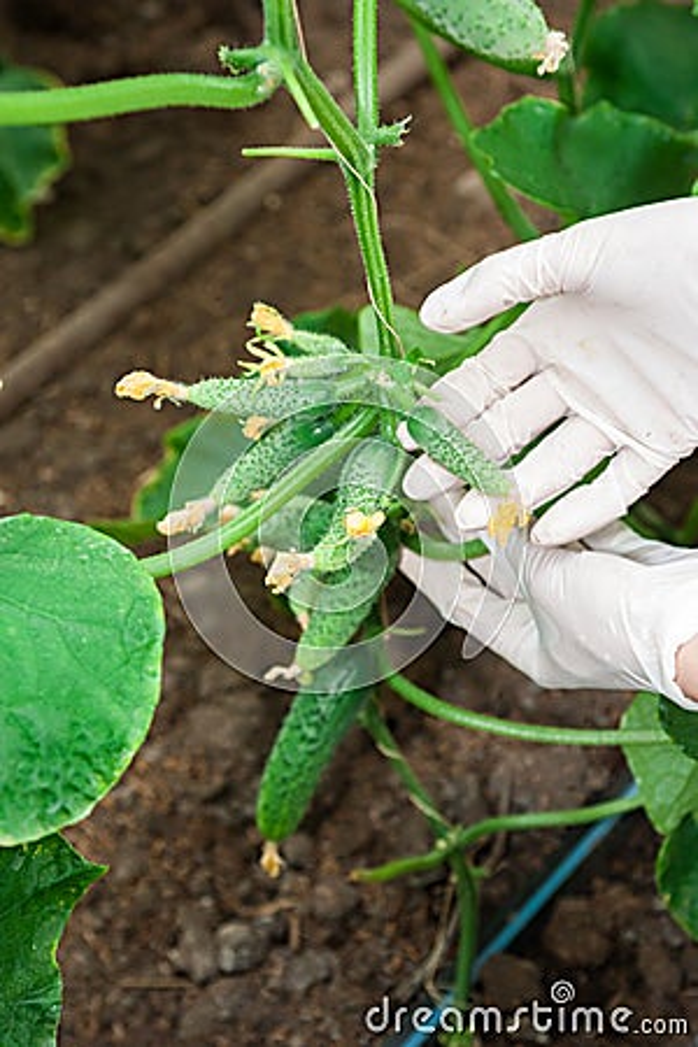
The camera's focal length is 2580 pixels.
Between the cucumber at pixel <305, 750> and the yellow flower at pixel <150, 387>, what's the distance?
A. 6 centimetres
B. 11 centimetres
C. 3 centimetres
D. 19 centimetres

D

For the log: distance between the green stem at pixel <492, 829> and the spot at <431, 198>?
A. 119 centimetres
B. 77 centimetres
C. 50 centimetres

C

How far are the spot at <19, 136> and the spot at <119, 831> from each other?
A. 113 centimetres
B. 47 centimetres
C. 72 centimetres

B

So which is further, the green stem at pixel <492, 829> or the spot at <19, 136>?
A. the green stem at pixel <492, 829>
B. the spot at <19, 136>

B

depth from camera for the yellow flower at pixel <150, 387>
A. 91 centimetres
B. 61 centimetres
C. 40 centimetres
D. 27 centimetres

A

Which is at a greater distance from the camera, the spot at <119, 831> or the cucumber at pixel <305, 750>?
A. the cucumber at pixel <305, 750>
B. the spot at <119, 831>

B

